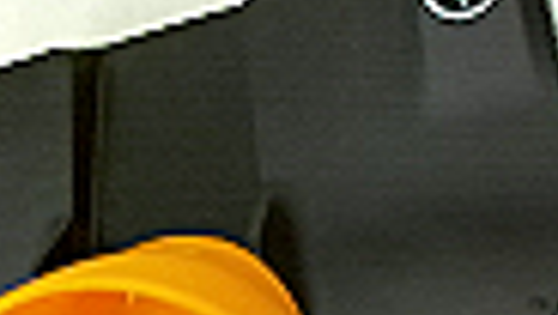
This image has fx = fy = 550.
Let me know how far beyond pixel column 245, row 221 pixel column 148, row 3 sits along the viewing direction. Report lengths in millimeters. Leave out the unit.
376

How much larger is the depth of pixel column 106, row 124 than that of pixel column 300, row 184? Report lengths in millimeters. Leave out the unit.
130

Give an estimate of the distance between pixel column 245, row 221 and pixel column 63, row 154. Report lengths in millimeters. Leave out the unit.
200

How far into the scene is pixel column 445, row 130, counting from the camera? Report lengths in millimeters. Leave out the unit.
415

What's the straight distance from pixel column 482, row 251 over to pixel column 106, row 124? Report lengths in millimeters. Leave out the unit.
379

